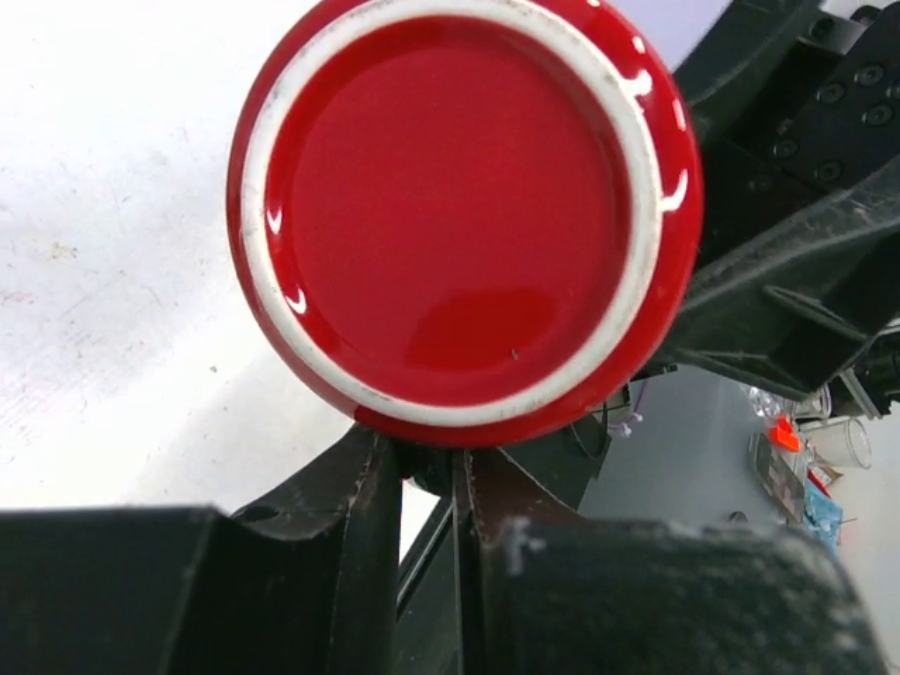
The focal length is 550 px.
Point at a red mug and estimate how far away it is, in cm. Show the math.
Pixel: (467, 179)
Edges: (228, 223), (701, 223)
Size in pixels = 701 − 228 = 473 px
Actual size ≈ 8.0 cm
Distance from the camera = focal length × actual size ÷ size in pixels = 550 × 8.0 ÷ 473 = 9.3 cm
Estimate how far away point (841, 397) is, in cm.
129.5
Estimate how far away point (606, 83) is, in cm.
8.1
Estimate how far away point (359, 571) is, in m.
0.073
